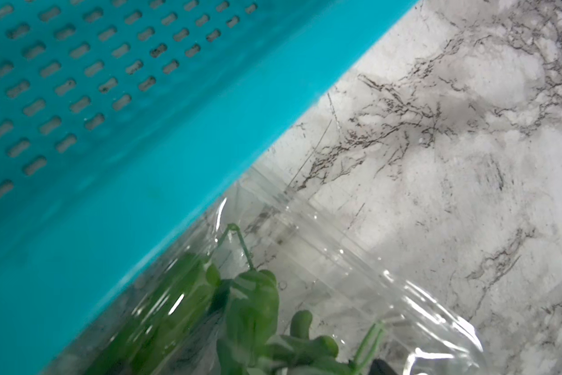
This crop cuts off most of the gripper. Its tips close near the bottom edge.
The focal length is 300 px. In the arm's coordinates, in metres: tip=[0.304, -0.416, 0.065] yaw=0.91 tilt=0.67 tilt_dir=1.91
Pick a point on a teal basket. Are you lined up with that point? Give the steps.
Teal basket: pixel (48, 82)
Where the gripper would land if it went straight down: (229, 360)
Error right in the picture ≈ -0.064 m
Error up in the picture ≈ 0.099 m
Picture right, in the arm's axes = (cos(yaw), sin(yaw)) = (cos(0.91), sin(0.91)) = (0.614, 0.790)
Picture up, in the arm's axes = (-sin(yaw), cos(yaw)) = (-0.790, 0.614)
Move = error right · picture right + error up · picture up = -0.064 · (0.614, 0.790) + 0.099 · (-0.790, 0.614) = (-0.118, 0.010) m
Target = tip + move = (0.304, -0.416) + (-0.118, 0.010) = (0.186, -0.406) m
Length of the move = √((-0.118)² + 0.010²) = 0.118 m
Lined up (within 0.02 m)? 0.118 ≥ 0.02, so no
